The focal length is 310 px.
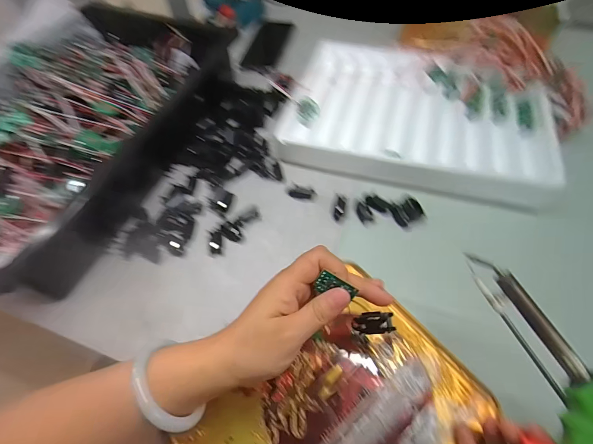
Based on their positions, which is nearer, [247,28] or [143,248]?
[143,248]

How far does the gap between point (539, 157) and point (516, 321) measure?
0.874 feet

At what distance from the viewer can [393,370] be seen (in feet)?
0.929

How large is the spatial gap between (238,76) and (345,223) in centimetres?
33.0

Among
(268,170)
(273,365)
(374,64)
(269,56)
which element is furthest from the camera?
(269,56)

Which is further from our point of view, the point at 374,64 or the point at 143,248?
the point at 374,64

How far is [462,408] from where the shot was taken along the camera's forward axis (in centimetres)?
26.7

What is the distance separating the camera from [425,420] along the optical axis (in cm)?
26.0

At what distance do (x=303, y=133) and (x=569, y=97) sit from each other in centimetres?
37.3

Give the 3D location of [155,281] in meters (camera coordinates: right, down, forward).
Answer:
(-0.161, 0.068, 0.355)

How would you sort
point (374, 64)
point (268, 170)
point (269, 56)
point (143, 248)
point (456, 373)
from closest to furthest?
point (456, 373), point (143, 248), point (268, 170), point (374, 64), point (269, 56)

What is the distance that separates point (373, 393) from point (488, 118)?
0.399m

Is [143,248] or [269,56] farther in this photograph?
[269,56]

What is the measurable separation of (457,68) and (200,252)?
45.8 cm

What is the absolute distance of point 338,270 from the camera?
0.215 meters

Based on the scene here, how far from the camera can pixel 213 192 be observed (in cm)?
41.5

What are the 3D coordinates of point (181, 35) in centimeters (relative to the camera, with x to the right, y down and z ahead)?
(-17.8, -28.9, 48.4)

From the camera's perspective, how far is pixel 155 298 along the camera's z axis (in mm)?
346

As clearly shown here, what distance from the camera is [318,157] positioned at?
1.397 ft

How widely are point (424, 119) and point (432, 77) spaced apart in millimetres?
81

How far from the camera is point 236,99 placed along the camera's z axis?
20.00 inches

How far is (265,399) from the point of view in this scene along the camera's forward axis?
27.4 centimetres

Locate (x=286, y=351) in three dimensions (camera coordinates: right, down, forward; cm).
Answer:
(-0.7, 8.4, 20.3)
